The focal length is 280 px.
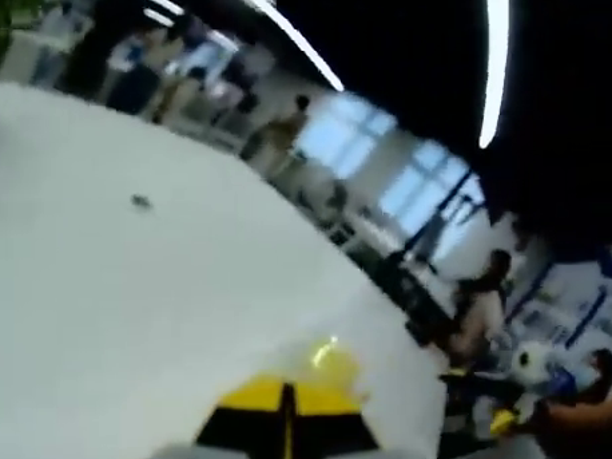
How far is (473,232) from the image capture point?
12.270 ft

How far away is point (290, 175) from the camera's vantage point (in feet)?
14.968

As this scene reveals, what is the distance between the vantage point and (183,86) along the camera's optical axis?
209.0cm

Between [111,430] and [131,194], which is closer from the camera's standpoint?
[111,430]

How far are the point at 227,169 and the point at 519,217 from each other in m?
4.392

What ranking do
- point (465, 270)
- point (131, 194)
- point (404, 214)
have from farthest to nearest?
1. point (404, 214)
2. point (465, 270)
3. point (131, 194)

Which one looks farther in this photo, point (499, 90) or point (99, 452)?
point (499, 90)

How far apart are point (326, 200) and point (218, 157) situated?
12.100ft

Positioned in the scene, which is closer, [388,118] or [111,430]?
[111,430]

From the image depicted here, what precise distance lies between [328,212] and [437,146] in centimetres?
218.0

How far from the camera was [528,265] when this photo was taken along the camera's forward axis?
129.17 inches

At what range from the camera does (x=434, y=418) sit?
1.288 feet

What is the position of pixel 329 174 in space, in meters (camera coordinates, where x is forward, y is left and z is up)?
(4.816, -0.411, 0.952)

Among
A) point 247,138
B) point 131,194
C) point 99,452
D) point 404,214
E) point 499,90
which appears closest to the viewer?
point 99,452

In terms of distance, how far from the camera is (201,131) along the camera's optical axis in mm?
2407

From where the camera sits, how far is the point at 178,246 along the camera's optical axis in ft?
1.227

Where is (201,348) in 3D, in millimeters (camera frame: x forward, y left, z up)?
(252, 106, -120)

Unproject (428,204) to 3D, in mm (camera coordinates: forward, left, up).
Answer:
(4140, -1936, 420)

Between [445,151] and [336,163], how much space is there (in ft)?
6.278

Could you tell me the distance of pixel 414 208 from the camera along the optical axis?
4.215m

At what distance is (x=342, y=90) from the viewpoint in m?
4.906

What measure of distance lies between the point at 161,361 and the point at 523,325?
3800 mm

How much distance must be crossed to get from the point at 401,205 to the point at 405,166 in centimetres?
65.8
